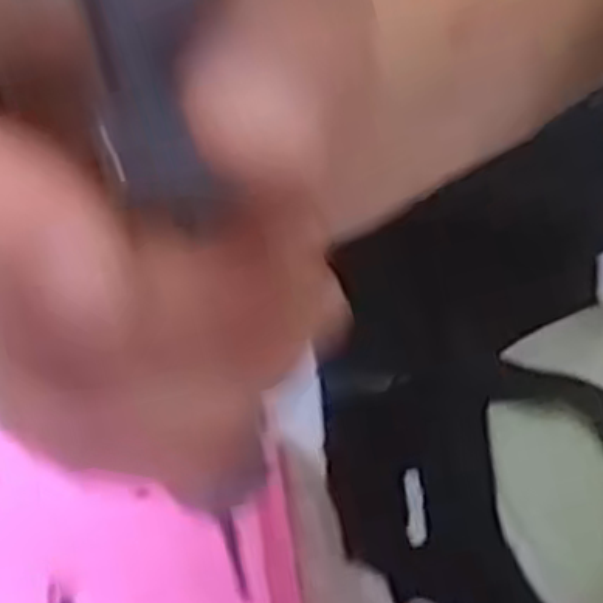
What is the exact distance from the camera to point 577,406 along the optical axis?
40.5 centimetres

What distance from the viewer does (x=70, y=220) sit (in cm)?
11.9

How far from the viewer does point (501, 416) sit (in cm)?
44.1

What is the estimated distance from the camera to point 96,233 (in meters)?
0.120

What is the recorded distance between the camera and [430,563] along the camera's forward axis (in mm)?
432

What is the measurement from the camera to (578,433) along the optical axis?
39.8 centimetres
